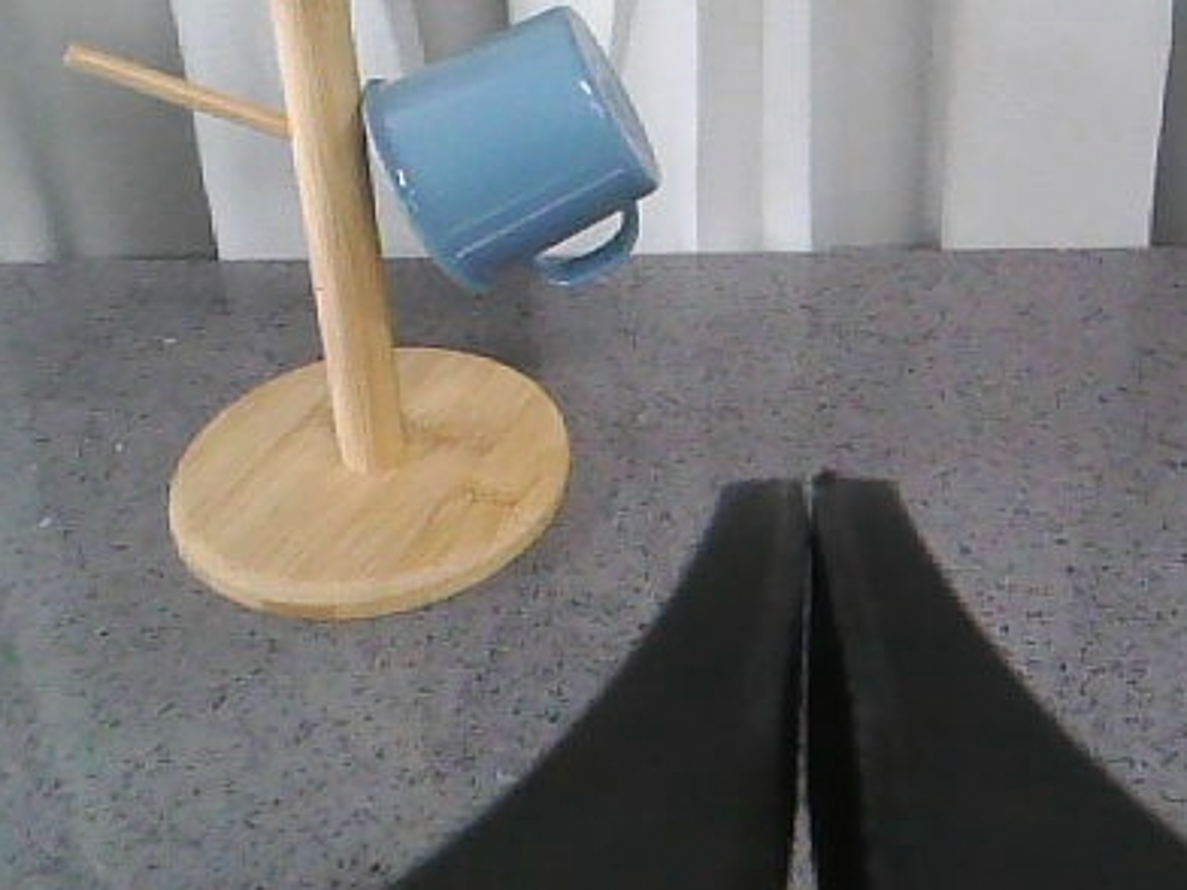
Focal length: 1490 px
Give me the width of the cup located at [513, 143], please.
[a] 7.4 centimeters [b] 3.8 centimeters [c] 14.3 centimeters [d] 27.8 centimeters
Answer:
[a]
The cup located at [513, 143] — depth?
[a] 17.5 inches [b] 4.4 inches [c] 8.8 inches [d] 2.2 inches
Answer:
[a]
